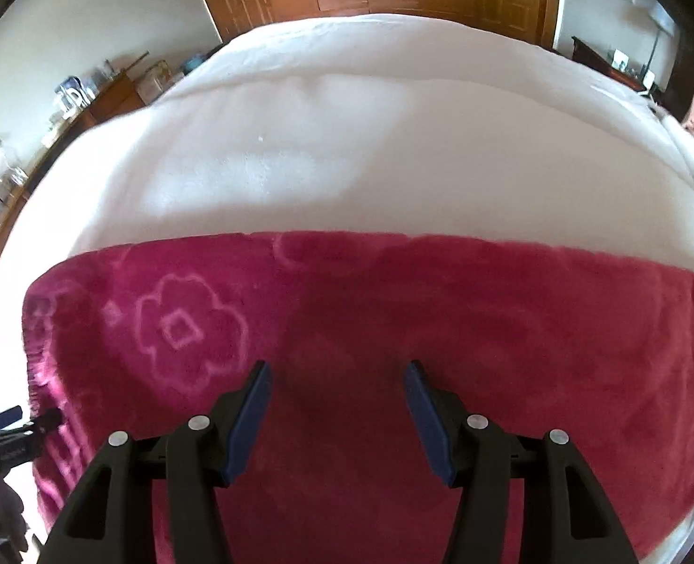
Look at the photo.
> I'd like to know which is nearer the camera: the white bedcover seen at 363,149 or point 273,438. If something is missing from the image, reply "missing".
point 273,438
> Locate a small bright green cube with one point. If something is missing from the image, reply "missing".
missing
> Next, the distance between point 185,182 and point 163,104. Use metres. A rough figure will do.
0.19 metres
